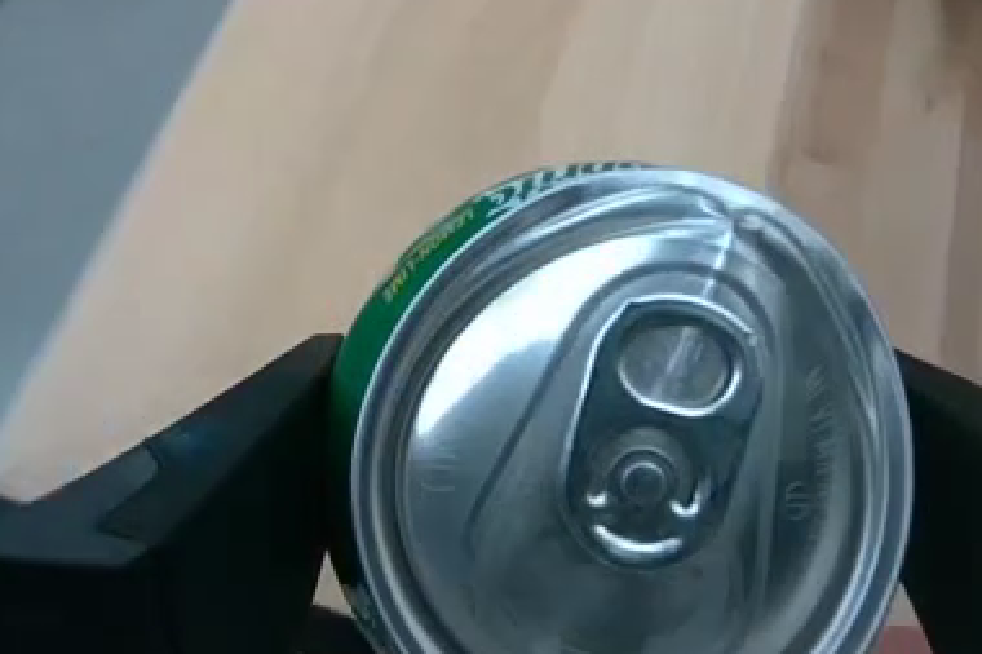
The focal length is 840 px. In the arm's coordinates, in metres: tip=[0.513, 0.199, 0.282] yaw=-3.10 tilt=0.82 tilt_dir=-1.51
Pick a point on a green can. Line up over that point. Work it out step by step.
Green can: at (626, 435)
Where the gripper would land: (601, 376)
Offset right in the picture ≈ 0.000 m
Offset up in the picture ≈ -0.014 m
Picture right, in the arm's axes = (cos(yaw), sin(yaw)) = (cos(-3.10), sin(-3.10)) = (-0.999, -0.042)
Picture up, in the arm's axes = (-sin(yaw), cos(yaw)) = (0.042, -0.999)
Move = offset right × picture right + offset up × picture up = 0.000 × (-0.999, -0.042) + (-0.014) × (0.042, -0.999) = (-0.001, 0.014) m
New position = tip + move = (0.513, 0.199) + (-0.001, 0.014) = (0.512, 0.213) m
Length of the move = √((-0.001)² + 0.014²) = 0.014 m
Already lined up (within 0.02 m)? 0.014 < 0.02, so yes
